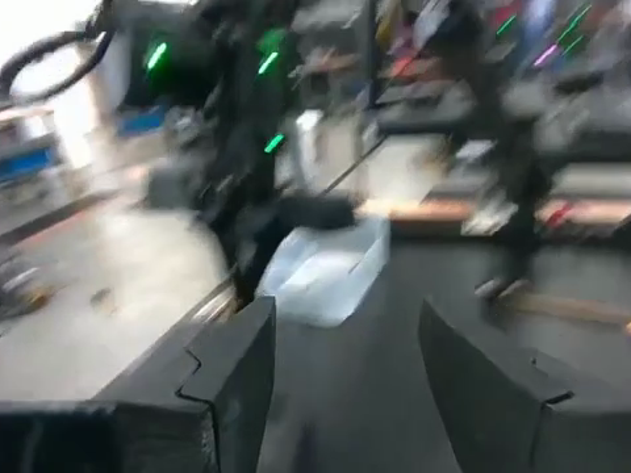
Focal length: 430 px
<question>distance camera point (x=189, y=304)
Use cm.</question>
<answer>224.0 cm</answer>
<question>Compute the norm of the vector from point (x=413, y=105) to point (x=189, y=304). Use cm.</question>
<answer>160.9 cm</answer>
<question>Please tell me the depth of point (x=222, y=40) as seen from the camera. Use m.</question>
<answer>0.297 m</answer>
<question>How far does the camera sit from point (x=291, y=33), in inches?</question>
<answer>12.8 in</answer>
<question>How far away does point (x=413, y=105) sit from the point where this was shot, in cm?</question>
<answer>112.4 cm</answer>
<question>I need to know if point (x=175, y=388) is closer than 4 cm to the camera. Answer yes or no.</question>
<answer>No</answer>
